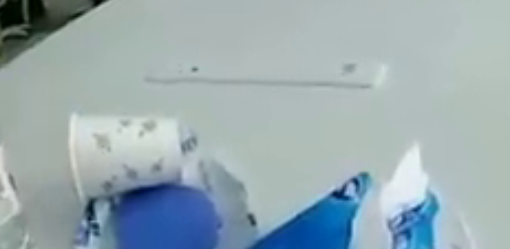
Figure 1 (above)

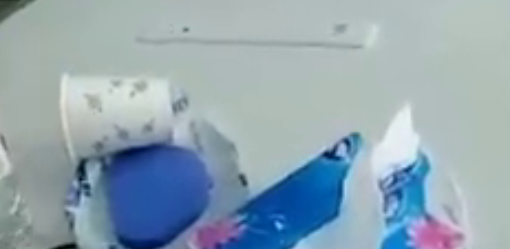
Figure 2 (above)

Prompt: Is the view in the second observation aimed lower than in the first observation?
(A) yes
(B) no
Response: (A) yes

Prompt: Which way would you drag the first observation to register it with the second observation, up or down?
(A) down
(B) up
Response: (B) up

